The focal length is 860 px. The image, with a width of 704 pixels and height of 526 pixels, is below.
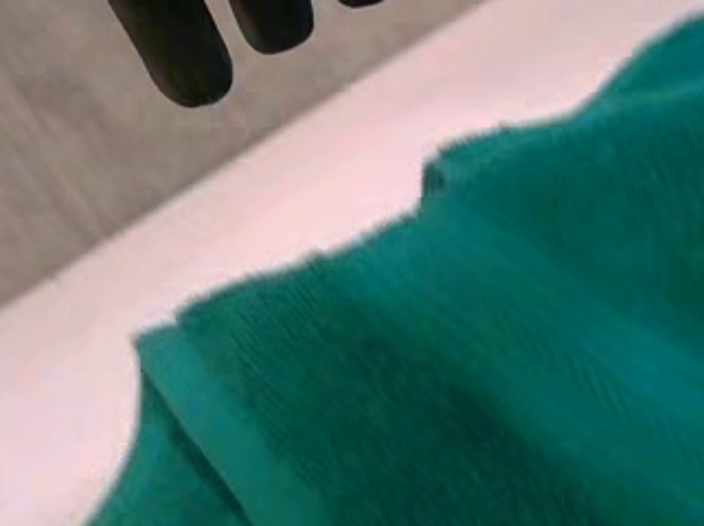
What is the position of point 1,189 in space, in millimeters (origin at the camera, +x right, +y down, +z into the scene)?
(-234, -51, 625)

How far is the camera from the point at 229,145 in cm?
70.0

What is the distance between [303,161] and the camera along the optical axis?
1.946ft

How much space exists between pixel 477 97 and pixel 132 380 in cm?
26.4

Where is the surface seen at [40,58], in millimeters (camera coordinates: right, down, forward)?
(-212, -143, 626)

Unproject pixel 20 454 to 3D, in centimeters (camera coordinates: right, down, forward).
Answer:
(-13.6, 7.9, 39.2)

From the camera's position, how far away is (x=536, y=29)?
2.011ft

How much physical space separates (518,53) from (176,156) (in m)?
0.274

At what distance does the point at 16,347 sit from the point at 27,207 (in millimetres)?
136

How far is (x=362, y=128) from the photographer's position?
59.6cm

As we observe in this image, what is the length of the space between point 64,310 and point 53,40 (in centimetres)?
19.9

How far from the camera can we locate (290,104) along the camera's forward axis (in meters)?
0.723

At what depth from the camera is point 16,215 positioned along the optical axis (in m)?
0.632

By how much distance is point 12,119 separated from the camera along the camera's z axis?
2.040 feet

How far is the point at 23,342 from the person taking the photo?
532 mm

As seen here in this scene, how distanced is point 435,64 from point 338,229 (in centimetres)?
26.9

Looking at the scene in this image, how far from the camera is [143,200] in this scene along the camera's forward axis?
673 millimetres
